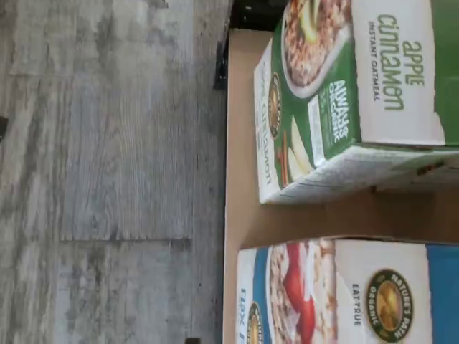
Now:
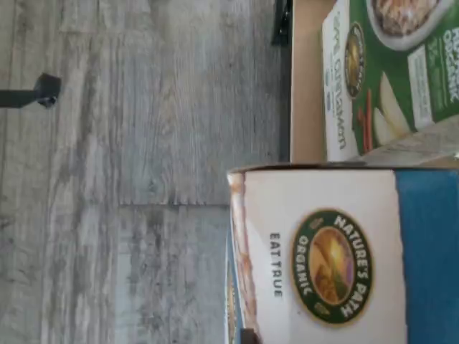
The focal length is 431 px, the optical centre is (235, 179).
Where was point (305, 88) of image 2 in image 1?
[240, 129]
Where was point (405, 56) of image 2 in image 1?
[306, 104]
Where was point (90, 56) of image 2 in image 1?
[38, 97]
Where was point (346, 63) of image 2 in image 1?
[269, 107]
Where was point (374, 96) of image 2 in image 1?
[288, 137]
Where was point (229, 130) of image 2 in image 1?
[172, 167]
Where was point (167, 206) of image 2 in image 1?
[109, 241]
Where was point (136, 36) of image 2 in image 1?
[84, 79]
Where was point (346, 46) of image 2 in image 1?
[269, 93]
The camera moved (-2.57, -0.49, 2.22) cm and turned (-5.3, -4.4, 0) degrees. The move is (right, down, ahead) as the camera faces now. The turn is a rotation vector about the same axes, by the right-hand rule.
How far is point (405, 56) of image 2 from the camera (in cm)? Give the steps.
In image 1: (306, 104)
Lens distortion: small
With the camera's turn undone = (306, 104) rotated by (5.3, 4.4, 0) degrees = (342, 61)
Parallax in x = 342 − 405 = -63 px
Pixels from centre = 342 − 235 = 107 px
Depth = (focal length × move right − pixels from centre × move ahead) ÷ parallax = (431 × (-2.57) − 107 × 2.22) ÷ (-63) = (-1107.67 − 237.54) ÷ (-63) = -1345.21 ÷ (-63) = 21.4 cm
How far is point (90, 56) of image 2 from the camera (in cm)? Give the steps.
In image 1: (38, 97)
Lens distortion: small
With the camera's turn undone = (38, 97) rotated by (5.3, 4.4, 0) degrees = (73, 58)
Parallax in x = 73 − 90 = -17 px
Pixels from centre = 73 − 235 = -162 px
Depth = (focal length × move right − pixels from centre × move ahead) ÷ parallax = (431 × (-2.57) − (-162) × 2.22) ÷ (-17) = (-1107.67 − (-359.64)) ÷ (-17) = -748.03 ÷ (-17) = 44.0 cm
